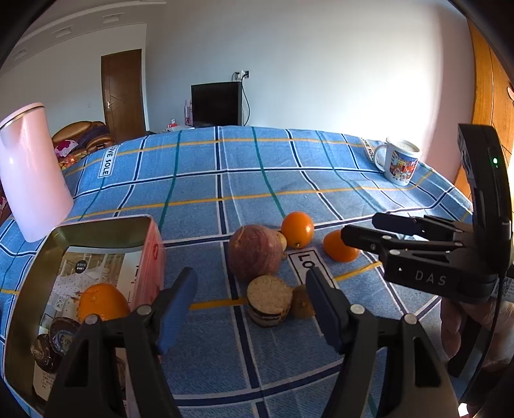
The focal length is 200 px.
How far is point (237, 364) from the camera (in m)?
0.110
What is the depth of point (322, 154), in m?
0.390
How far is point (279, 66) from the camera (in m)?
1.126
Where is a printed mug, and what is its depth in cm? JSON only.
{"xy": [402, 154], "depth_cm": 31.9}
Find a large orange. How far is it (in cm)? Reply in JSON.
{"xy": [334, 247], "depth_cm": 18.5}
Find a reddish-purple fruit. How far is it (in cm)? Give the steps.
Location: (256, 251)
Edge pixels: (228, 260), (280, 243)
Span in the image = sqrt((280 - 228)^2 + (260 - 243)^2) = 55 px
Physical span ≈ 4.3 cm
Distance from the camera = focal length * physical span / span in the image = 200 * 4.3 / 55 = 15.6 cm
